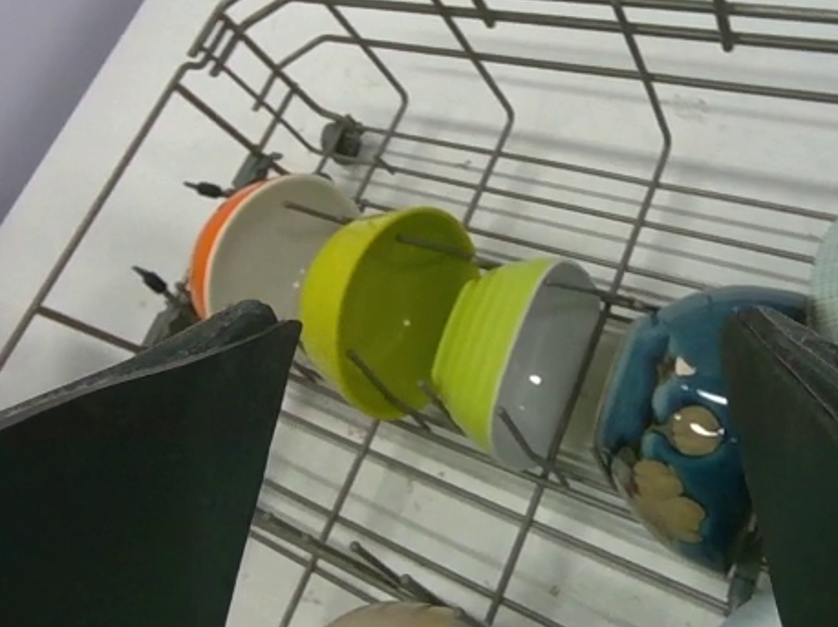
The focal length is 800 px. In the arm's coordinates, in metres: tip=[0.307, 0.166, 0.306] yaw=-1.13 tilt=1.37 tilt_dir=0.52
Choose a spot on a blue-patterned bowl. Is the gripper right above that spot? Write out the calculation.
Blue-patterned bowl: at (666, 443)
Going straight down, the gripper lands at: (681, 477)
Gap right in the image ≈ -0.004 m
Gap up in the image ≈ 0.013 m
Image right, in the arm's axes = (cos(yaw), sin(yaw)) = (cos(-1.13), sin(-1.13)) = (0.427, -0.904)
Image up, in the arm's axes = (-sin(yaw), cos(yaw)) = (0.904, 0.427)
Move = gap right × image right + gap up × image up = -0.004 × (0.427, -0.904) + 0.013 × (0.904, 0.427) = (0.010, 0.009) m
Goal = tip + move = (0.307, 0.166) + (0.010, 0.009) = (0.317, 0.175) m
Length of the move = √(0.010² + 0.009²) = 0.013 m
Lined up (within 0.02 m)? 0.013 < 0.02, so yes
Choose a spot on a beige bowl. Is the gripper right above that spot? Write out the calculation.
Beige bowl: at (423, 626)
Going straight down, the gripper lands at: (681, 477)
Gap right in the image ≈ -0.109 m
Gap up in the image ≈ -0.048 m
Image right, in the arm's axes = (cos(yaw), sin(yaw)) = (cos(-1.13), sin(-1.13)) = (0.427, -0.904)
Image up, in the arm's axes = (-sin(yaw), cos(yaw)) = (0.904, 0.427)
Move = gap right × image right + gap up × image up = -0.109 × (0.427, -0.904) + (-0.048) × (0.904, 0.427) = (-0.090, 0.078) m
Goal = tip + move = (0.307, 0.166) + (-0.090, 0.078) = (0.217, 0.244) m
Length of the move = √((-0.090)² + 0.078²) = 0.119 m
Lined up (within 0.02 m)? 0.119 ≥ 0.02, so no
